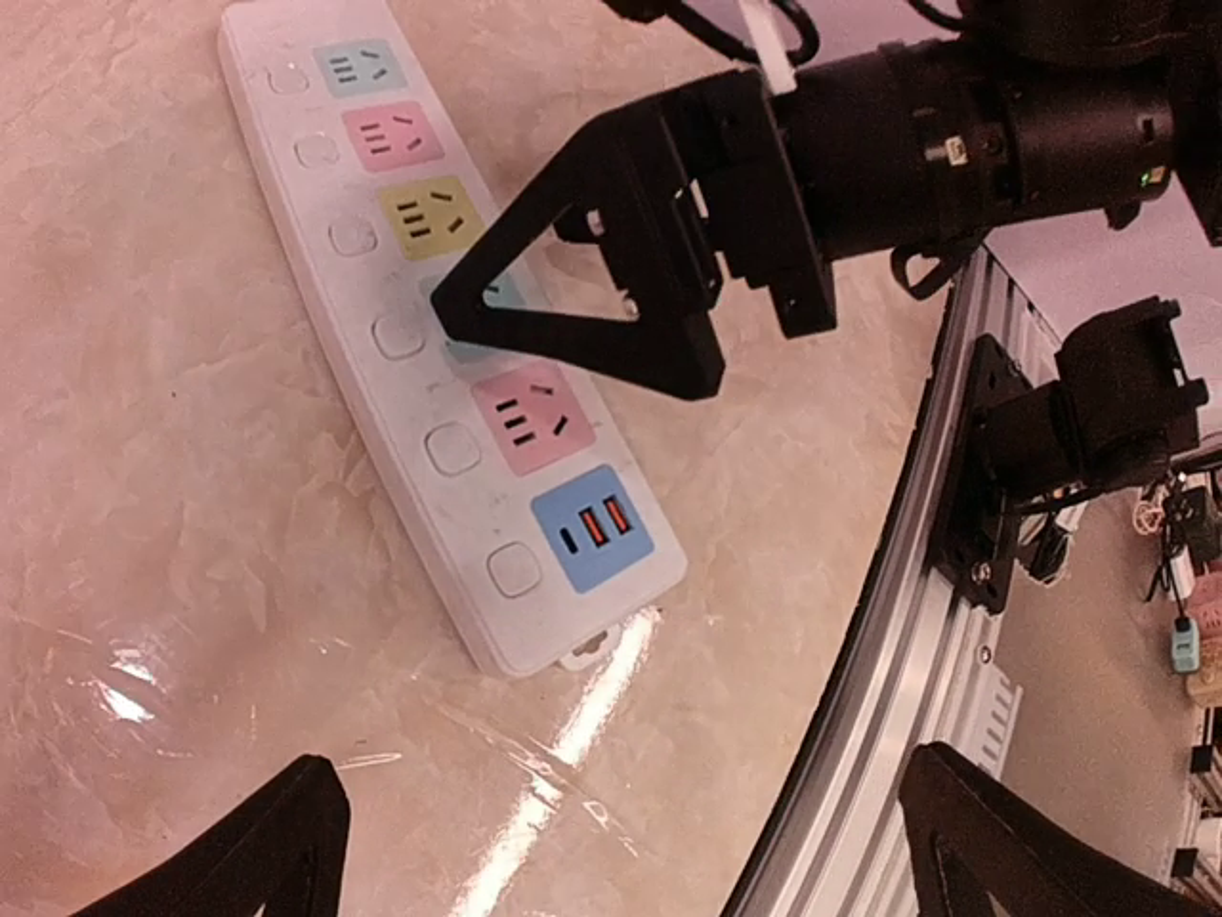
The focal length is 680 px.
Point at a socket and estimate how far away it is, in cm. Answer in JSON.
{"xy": [587, 516], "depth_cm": 22.1}
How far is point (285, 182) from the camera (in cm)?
20.7
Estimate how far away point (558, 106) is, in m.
0.32
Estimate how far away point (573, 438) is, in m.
0.23
